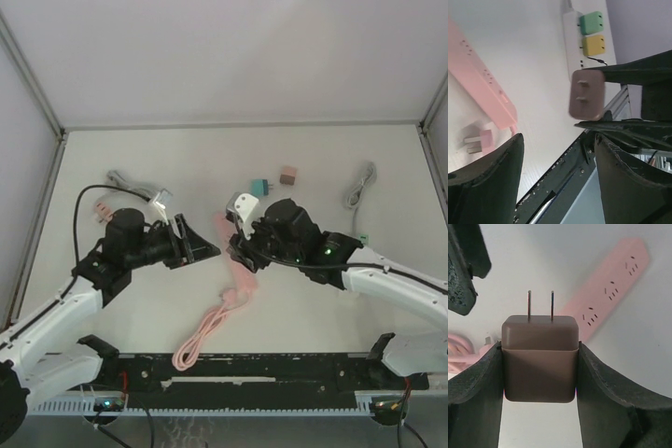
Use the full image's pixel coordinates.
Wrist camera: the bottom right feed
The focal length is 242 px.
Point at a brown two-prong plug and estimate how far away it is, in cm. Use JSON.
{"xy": [539, 370], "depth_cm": 12.6}
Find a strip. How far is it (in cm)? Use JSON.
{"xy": [609, 286], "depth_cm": 29.1}
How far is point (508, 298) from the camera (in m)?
0.321
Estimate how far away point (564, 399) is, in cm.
13.1
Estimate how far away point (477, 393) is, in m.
0.078
